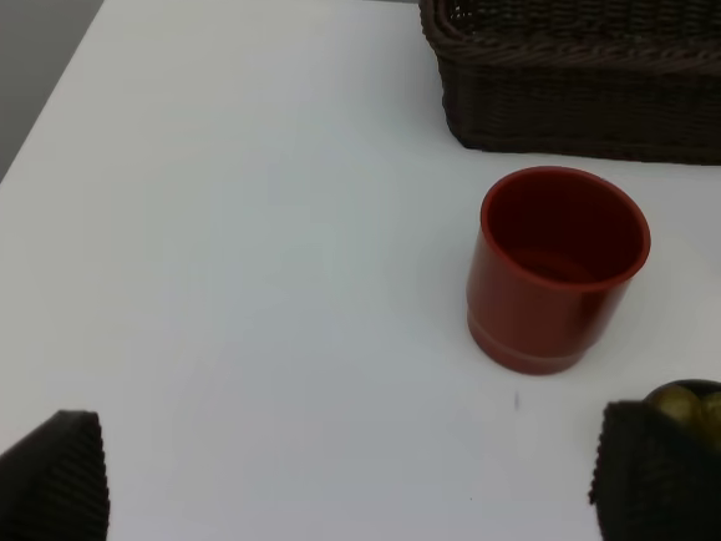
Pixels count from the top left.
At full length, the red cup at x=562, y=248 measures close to 10.9cm.
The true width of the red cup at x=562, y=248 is 7.3cm.
